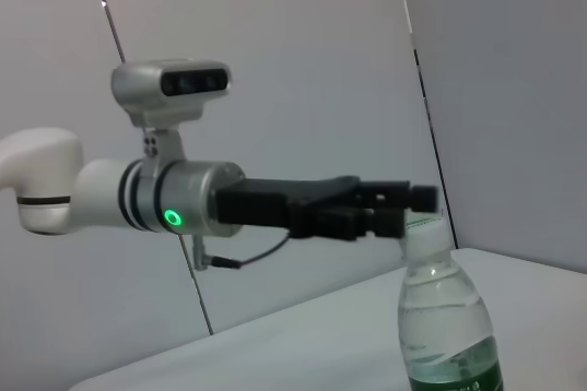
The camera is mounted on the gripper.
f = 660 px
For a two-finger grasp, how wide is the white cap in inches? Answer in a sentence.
Side to side, the width of the white cap is about 1.1 inches.
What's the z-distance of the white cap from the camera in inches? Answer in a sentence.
The camera's distance to the white cap comes out to 16.3 inches.
